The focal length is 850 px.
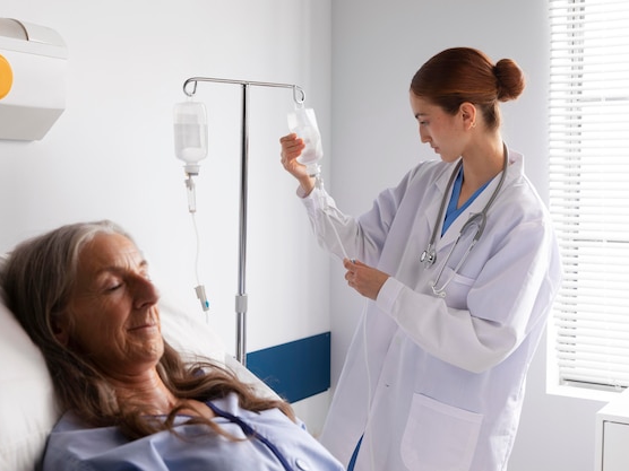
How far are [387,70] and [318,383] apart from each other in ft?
4.00

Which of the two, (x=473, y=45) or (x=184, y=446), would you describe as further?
(x=473, y=45)

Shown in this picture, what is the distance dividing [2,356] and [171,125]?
1.20 metres

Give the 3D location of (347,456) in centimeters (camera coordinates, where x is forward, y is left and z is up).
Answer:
(221, -9, -58)

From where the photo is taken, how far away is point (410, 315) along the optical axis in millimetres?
1984

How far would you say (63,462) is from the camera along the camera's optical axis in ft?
4.28

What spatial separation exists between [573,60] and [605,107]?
0.67 feet

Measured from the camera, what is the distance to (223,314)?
272 cm

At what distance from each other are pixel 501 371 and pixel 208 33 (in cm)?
134

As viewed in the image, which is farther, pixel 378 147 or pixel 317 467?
pixel 378 147

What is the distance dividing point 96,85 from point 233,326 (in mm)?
933

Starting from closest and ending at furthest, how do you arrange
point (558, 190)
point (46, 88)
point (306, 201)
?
point (46, 88) < point (306, 201) < point (558, 190)

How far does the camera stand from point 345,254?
220 centimetres

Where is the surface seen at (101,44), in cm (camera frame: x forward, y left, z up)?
(220, 55, 50)

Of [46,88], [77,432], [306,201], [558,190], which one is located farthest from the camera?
[558,190]

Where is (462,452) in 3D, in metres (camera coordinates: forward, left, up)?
(2.02, -0.35, -0.52)

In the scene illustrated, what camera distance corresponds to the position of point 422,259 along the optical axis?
6.99 ft

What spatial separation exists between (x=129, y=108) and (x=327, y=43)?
46.3 inches

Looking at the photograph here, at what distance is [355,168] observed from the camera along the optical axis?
3.26m

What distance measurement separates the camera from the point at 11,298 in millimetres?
1533

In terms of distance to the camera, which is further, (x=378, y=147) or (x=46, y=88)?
(x=378, y=147)

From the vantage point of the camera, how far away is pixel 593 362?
9.63 ft

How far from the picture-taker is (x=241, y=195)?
2.28m
